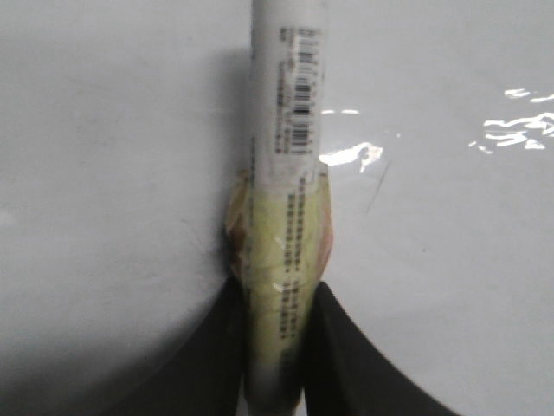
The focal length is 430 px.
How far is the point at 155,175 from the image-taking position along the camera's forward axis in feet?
0.375

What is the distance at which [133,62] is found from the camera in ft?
0.362

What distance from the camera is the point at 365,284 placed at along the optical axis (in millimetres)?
129

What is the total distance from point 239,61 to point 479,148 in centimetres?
7.6

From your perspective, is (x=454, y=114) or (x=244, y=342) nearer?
(x=244, y=342)

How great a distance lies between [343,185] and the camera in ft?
0.406

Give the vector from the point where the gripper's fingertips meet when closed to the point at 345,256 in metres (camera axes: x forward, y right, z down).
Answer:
(0.010, 0.021, -0.013)

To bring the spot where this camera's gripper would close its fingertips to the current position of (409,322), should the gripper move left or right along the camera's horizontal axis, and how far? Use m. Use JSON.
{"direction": "right", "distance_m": 0.041}

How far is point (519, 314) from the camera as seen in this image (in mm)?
139

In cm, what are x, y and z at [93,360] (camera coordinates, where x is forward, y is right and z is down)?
(11.8, -5.0, 4.7)

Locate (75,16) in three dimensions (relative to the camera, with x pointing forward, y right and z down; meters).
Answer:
(0.107, -0.050, -0.043)

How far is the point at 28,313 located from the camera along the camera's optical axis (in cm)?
11.4

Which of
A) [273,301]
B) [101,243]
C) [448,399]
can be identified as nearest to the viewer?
[273,301]

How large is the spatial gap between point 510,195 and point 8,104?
0.143 metres

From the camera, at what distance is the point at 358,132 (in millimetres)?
123

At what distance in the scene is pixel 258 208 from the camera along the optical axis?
90 mm

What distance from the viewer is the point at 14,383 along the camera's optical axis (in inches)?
4.54

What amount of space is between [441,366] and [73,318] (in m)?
0.111

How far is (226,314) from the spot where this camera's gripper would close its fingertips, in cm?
2.7

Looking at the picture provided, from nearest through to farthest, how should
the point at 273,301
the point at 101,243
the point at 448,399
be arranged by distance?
the point at 273,301 < the point at 101,243 < the point at 448,399

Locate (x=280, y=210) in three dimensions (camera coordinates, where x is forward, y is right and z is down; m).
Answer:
(0.089, 0.001, 0.004)

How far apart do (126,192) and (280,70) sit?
2.23 inches

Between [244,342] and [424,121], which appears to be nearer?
[244,342]

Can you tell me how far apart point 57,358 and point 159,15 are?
0.312 ft

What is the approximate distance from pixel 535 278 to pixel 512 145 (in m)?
0.044

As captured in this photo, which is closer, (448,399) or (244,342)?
(244,342)

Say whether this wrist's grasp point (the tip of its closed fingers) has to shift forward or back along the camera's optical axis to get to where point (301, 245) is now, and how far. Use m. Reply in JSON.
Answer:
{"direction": "back", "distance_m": 0.024}
